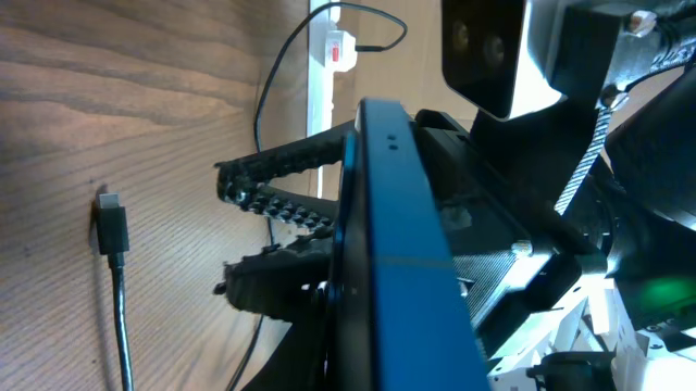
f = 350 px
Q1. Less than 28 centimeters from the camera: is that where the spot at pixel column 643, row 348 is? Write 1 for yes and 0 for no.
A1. 1

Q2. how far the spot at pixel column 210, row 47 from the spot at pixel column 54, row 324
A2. 19 centimeters

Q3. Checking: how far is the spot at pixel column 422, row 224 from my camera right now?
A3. 7 centimeters

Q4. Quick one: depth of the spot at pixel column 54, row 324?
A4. 15 centimeters

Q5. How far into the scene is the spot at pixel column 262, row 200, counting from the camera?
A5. 14 centimeters

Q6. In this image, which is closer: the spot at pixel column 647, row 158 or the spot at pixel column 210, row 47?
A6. The spot at pixel column 647, row 158

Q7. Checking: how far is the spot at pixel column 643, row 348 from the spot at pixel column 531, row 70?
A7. 18 centimeters

